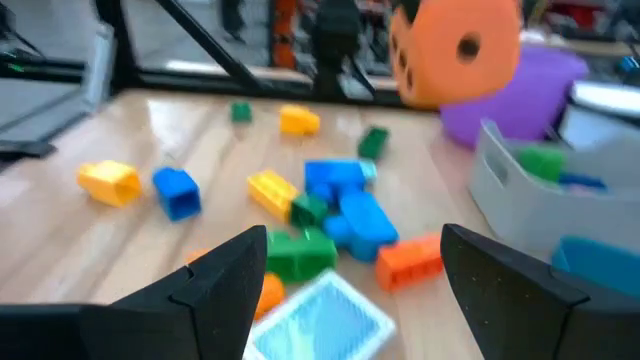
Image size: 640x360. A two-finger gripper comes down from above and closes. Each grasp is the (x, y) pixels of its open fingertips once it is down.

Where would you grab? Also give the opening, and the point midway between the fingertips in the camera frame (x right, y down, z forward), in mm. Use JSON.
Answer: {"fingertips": [[149, 208], [202, 189]], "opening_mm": 55, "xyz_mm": [-149, 18, 333]}

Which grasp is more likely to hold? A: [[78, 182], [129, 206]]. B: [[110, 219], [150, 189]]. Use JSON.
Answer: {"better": "A", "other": "slips"}

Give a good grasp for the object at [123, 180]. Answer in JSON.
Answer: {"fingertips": [[66, 193], [154, 183]]}

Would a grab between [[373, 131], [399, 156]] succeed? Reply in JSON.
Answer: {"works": false, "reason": "slips"}

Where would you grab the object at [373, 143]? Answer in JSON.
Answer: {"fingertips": [[356, 142], [390, 152]]}

